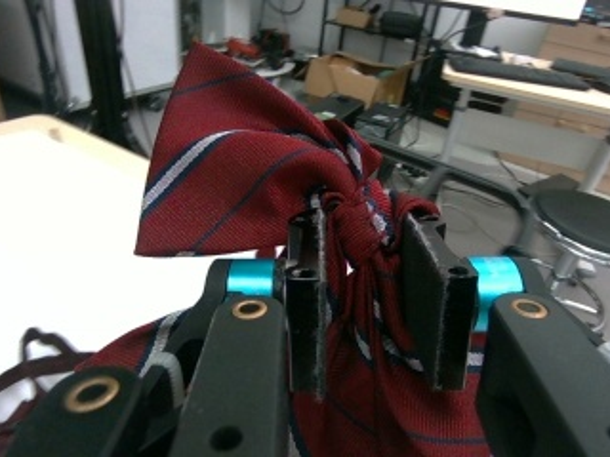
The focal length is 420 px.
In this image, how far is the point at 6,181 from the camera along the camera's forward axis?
49.4 centimetres

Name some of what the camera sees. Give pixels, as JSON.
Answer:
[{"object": "red striped bow tie", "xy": [258, 179]}]

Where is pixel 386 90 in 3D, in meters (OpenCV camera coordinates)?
(0.487, -0.828, 2.461)

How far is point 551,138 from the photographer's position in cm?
160.2

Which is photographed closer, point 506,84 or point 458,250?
point 506,84

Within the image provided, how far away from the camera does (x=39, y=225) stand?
436 mm

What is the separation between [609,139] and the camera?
150.5cm

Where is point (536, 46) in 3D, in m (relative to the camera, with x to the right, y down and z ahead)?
(1.165, -0.916, 2.024)

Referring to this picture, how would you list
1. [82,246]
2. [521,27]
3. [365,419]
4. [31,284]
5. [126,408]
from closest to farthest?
[126,408] → [365,419] → [31,284] → [82,246] → [521,27]

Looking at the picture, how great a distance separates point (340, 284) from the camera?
102mm

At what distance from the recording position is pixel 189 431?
0.152 ft

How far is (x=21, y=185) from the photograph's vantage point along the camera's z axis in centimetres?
49.3

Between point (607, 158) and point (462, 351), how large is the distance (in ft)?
6.084

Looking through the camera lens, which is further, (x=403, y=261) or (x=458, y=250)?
(x=458, y=250)

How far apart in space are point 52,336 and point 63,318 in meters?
0.040

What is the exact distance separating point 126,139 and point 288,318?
1486 mm

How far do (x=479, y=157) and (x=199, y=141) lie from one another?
2529 mm

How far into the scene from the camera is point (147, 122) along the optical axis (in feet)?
7.276
